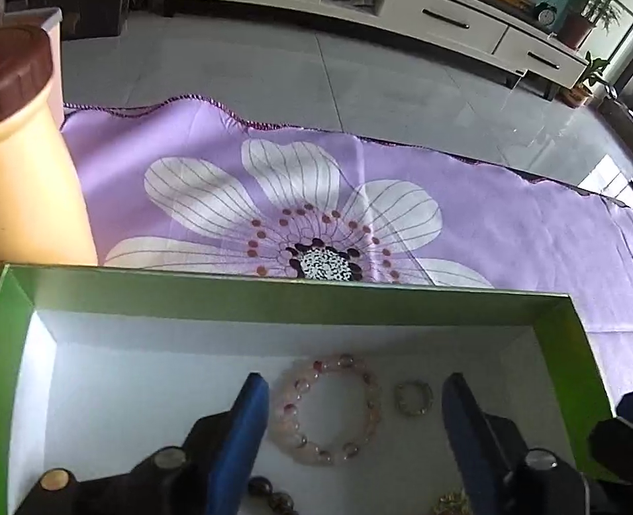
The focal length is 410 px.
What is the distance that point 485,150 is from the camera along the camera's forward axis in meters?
1.33

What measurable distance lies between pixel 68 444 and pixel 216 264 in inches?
5.20

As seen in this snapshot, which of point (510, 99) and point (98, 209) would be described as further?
point (510, 99)

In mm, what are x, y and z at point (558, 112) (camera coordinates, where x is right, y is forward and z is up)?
(1315, 1865, 827)

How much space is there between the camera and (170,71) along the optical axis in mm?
1130

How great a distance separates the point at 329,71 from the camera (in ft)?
4.38

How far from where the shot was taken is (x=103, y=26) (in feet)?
3.73

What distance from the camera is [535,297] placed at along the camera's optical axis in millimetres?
187

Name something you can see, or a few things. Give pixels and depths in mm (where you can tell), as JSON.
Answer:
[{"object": "purple flowered cloth", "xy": [486, 209], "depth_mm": 343}, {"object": "pink bracelet", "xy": [328, 411]}, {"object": "tan bottle", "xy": [13, 189], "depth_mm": 125}, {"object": "small ring", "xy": [414, 398]}]

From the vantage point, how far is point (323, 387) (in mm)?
203

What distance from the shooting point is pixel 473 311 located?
191 millimetres

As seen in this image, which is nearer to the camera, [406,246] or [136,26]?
[406,246]

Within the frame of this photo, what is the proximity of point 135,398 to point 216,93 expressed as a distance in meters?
1.11

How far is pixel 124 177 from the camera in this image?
0.26 metres

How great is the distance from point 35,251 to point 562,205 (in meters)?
0.47

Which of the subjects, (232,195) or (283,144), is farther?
(283,144)

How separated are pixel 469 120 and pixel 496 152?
17.3 centimetres

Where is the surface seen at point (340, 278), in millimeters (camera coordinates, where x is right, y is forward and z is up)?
(15, 254, -13)
